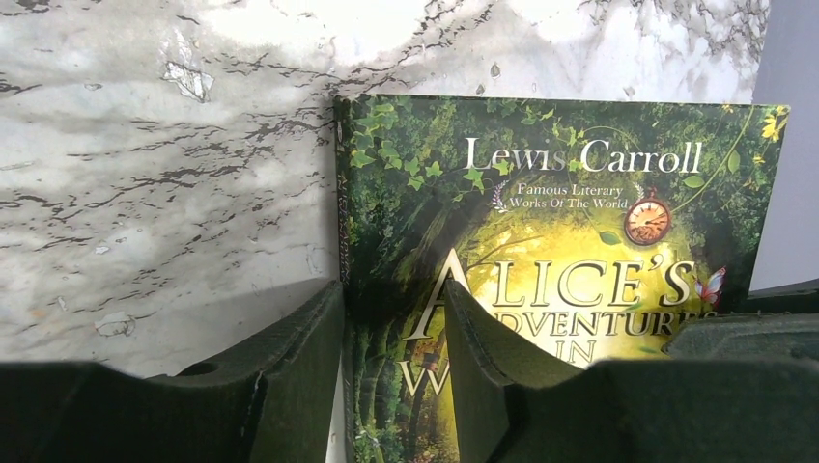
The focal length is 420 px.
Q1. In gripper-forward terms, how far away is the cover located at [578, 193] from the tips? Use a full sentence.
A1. Projected onto the approach axis, the distance from the fingertips to the cover located at [578, 193] comes to 0.9 inches.

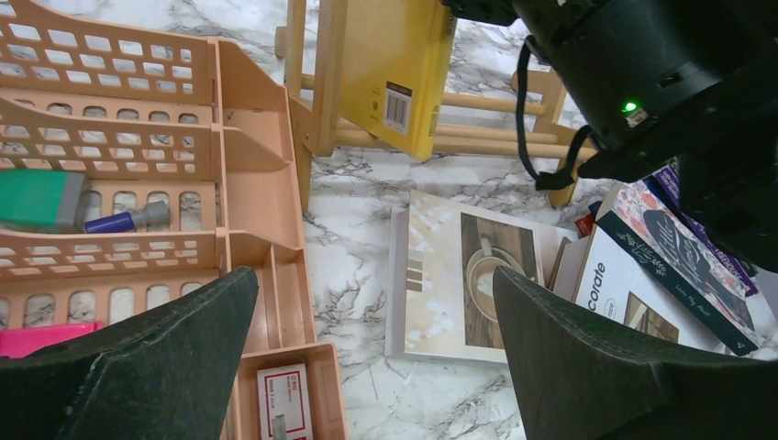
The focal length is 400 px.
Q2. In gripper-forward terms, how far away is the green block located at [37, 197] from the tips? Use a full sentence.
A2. Projected onto the approach axis, the distance from the fingertips to the green block located at [37, 197] comes to 4.5 inches.

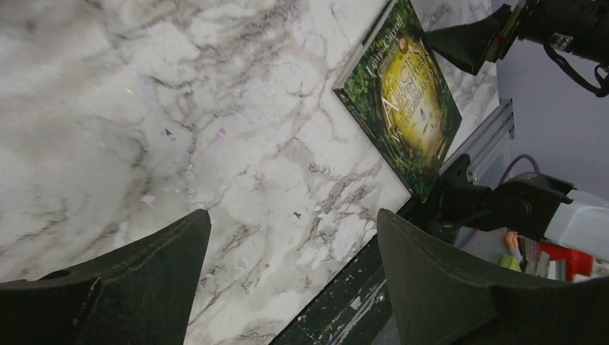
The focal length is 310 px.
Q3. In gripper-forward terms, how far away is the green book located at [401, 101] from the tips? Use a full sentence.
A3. Projected onto the approach axis, the distance from the fingertips to the green book located at [401, 101] comes to 8.6 inches.

